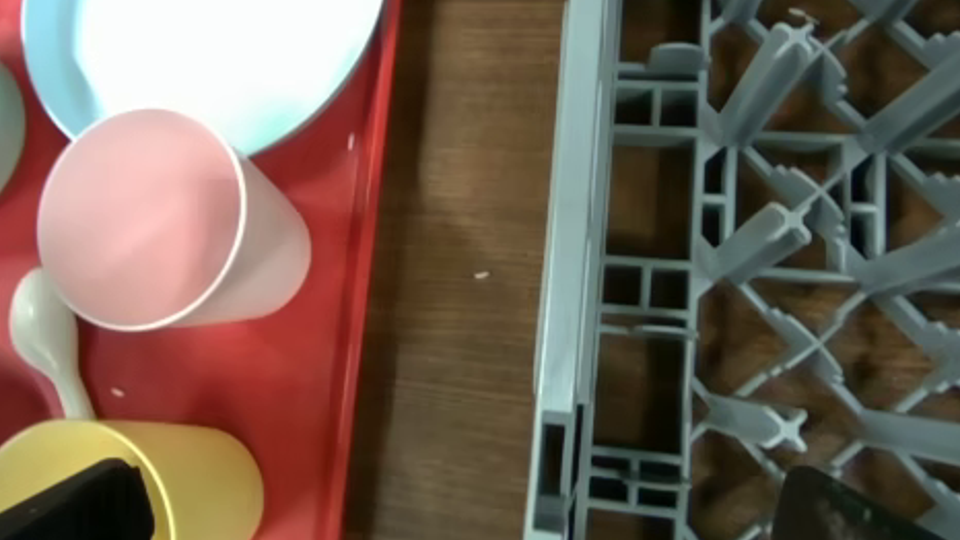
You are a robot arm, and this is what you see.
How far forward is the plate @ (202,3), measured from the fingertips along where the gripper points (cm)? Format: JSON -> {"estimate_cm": 27.4}
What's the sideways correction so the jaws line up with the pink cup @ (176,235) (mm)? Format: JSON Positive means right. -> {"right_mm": -120}
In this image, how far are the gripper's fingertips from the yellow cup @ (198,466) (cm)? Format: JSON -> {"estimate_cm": 17.1}
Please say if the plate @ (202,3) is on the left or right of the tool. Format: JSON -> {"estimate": "left"}
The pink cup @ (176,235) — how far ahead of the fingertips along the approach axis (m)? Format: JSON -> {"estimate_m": 0.189}
